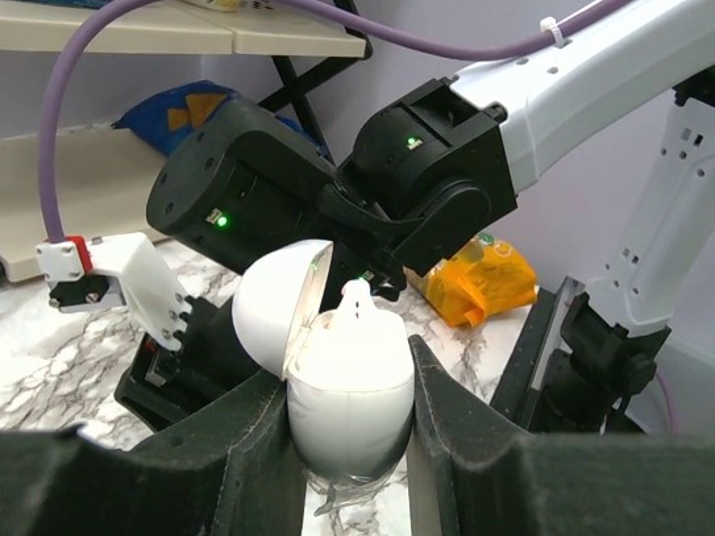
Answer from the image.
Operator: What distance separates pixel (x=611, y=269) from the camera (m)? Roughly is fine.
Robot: 0.44m
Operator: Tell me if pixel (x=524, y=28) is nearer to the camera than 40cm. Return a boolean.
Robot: false
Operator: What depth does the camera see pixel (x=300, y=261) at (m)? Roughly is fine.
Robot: 0.12m
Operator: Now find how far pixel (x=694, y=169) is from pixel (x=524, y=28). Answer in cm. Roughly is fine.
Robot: 42cm
